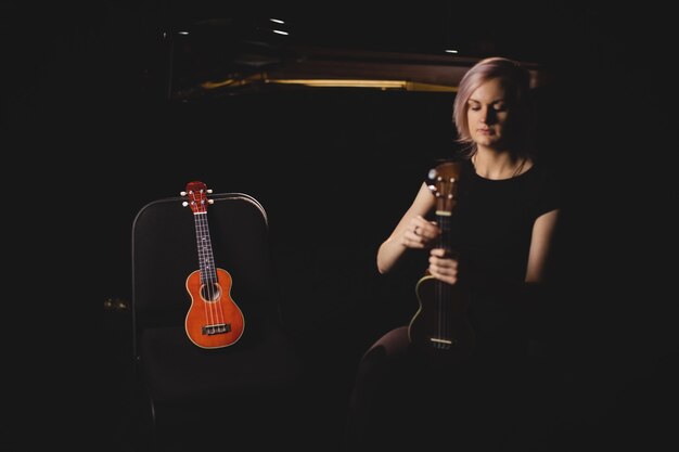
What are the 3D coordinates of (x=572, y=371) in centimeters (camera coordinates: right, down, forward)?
(68, 43, 205)

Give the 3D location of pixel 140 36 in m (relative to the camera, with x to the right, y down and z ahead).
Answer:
(-0.64, -0.61, 2.25)

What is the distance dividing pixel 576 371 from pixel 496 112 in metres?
1.14

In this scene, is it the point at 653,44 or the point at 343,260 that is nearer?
the point at 343,260

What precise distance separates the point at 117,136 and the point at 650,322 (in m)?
2.42

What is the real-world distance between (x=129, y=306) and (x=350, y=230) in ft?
2.97

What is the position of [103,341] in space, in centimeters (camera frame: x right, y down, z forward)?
(-83, 41, 245)

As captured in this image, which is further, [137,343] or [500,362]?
[137,343]

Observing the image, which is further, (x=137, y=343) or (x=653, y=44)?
(x=653, y=44)

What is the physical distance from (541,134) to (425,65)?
62 cm

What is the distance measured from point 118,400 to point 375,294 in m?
1.05

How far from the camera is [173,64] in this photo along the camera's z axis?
2562mm

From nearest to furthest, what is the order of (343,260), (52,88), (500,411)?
(500,411), (52,88), (343,260)

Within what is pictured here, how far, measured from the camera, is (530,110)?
74.4 inches

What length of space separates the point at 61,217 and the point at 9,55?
1.70 ft

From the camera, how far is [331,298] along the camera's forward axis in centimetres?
270

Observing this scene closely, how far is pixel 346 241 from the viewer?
2.72 meters

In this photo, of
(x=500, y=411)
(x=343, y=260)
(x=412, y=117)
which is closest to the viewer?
(x=500, y=411)

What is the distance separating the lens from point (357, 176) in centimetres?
289

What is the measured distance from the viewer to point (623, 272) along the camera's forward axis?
3176 mm

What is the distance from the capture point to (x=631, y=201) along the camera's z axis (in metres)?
3.24

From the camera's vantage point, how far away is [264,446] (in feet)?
7.72

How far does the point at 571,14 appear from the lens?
11.7 ft
